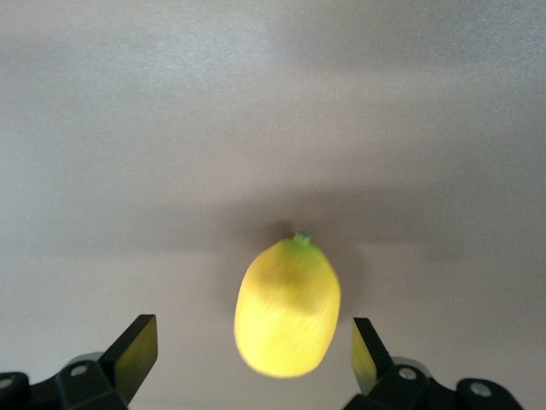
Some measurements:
Input: What is the real-world size of the lemon at x=288, y=309 at its longest?
Output: 87 mm
Input: Compared to 130 mm, is the lemon at x=288, y=309 wider? (Y/N)
Output: N
Input: Camera distance of the lemon at x=288, y=309?
Output: 179 mm
